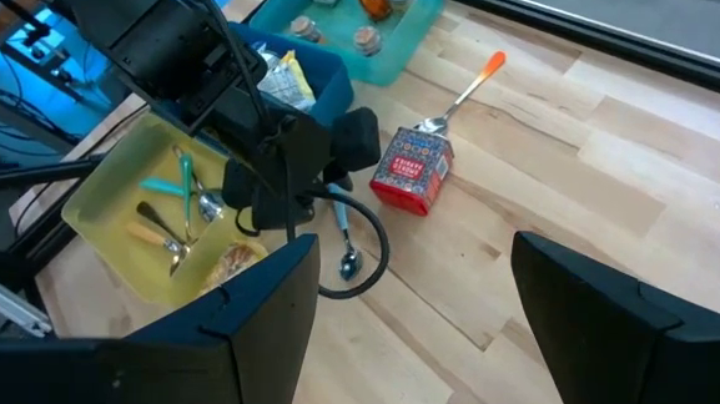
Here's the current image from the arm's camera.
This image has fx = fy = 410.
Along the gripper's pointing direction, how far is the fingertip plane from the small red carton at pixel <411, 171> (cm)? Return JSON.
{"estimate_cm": 32.0}

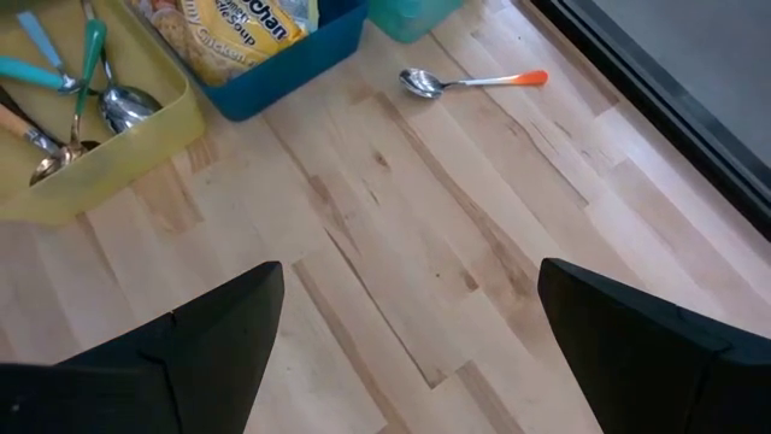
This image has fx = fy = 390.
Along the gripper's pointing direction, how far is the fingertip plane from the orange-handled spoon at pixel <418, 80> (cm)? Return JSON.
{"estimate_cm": 33.8}

